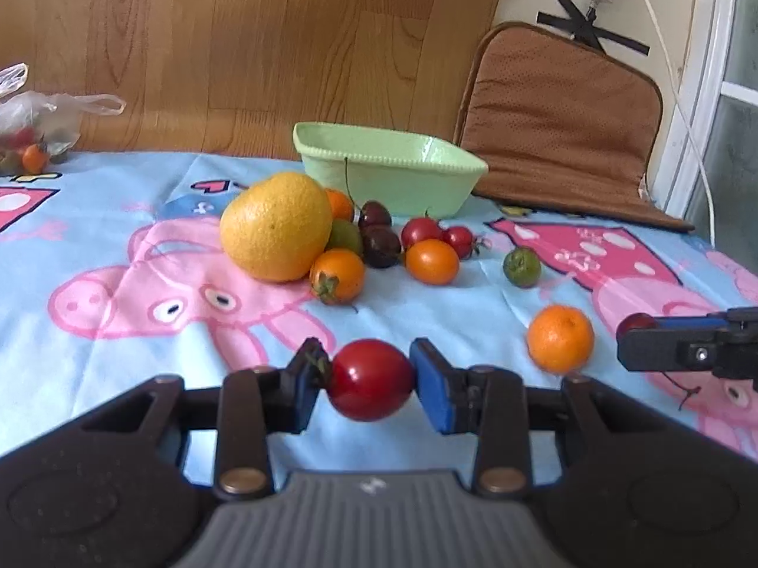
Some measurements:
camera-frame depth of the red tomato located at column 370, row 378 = 13.1 cm.
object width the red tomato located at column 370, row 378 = 2.8 cm.
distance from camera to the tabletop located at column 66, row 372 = 15.5 cm.
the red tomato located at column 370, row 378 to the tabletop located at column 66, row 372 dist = 13.8 cm.
